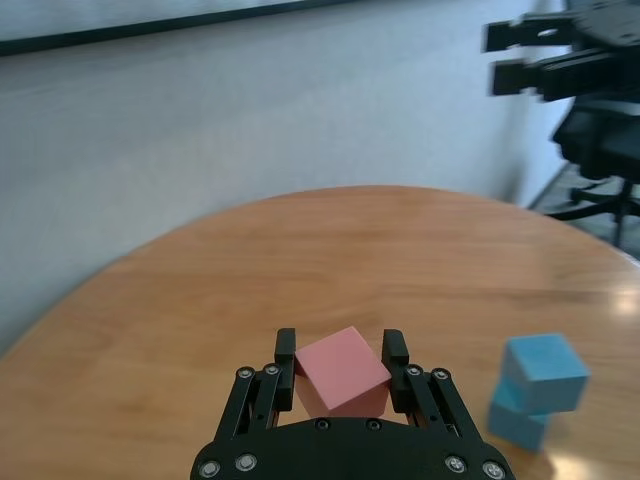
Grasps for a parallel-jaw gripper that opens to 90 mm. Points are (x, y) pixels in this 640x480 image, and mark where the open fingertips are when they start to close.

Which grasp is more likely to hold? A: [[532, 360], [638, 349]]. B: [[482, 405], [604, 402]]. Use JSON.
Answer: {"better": "B", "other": "finger_hits_object"}

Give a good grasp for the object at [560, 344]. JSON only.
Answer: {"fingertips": [[484, 403], [591, 382]]}

